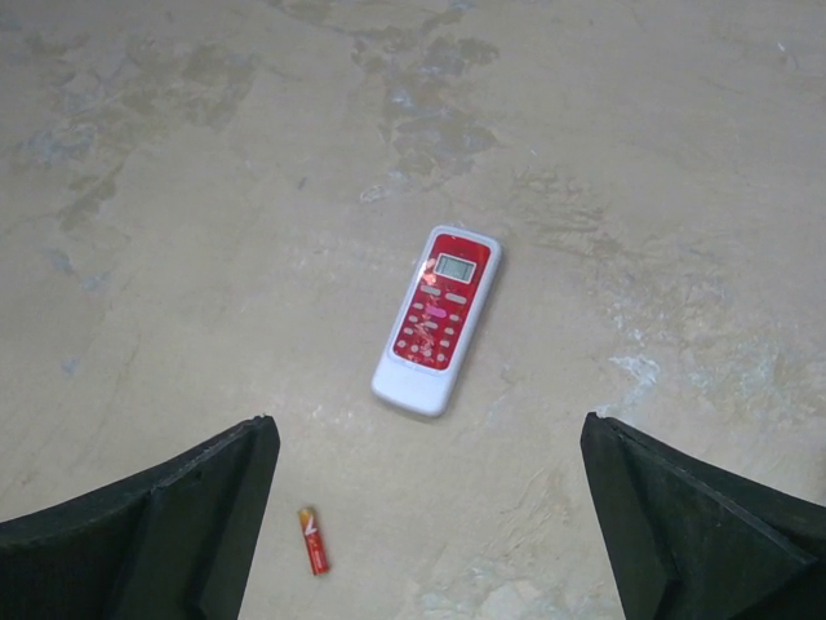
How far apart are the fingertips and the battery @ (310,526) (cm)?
Roughly 26.4 centimetres
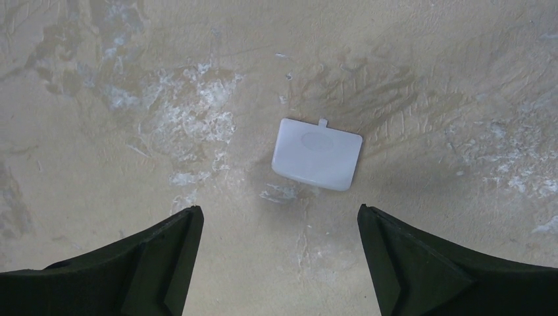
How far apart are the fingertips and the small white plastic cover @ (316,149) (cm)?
Roughly 4.4 centimetres
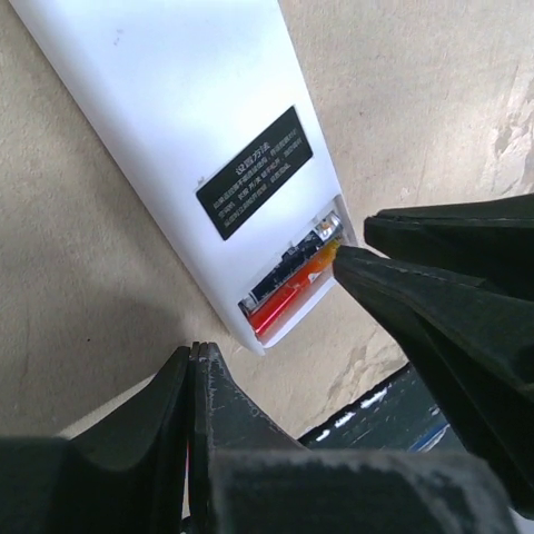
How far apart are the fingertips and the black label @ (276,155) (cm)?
Roughly 6.3 centimetres
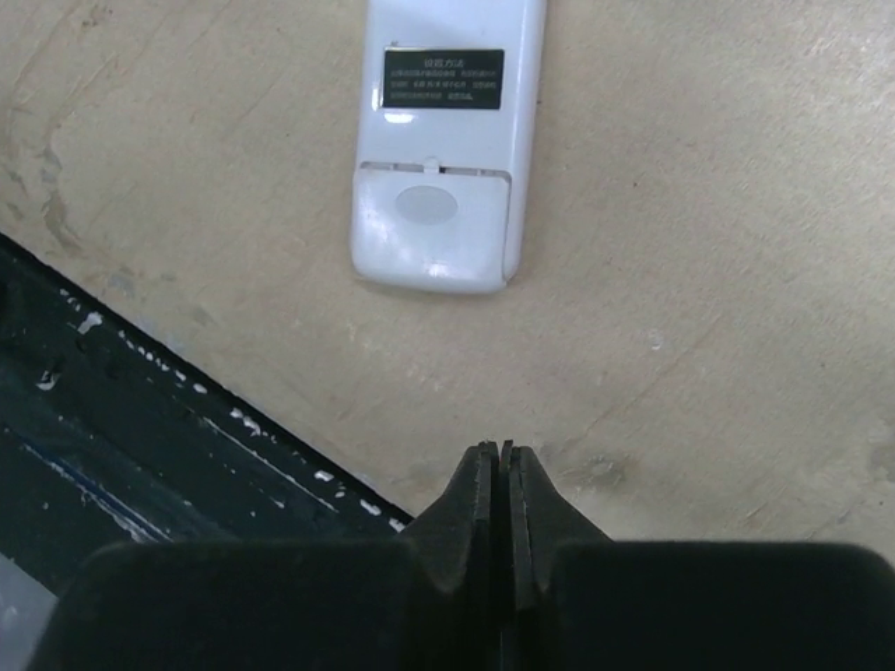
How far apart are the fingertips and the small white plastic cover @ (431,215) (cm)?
Roughly 7.4 centimetres
